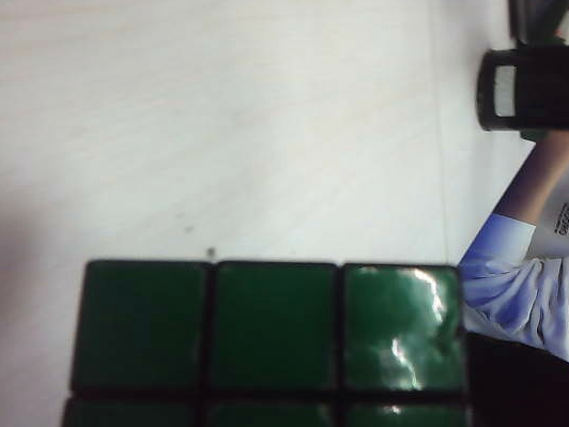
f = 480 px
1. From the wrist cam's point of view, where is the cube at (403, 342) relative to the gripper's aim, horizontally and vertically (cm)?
That's 2.1 cm to the right and 2.0 cm up.
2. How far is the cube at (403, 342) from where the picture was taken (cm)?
Estimated at 7.6 cm.
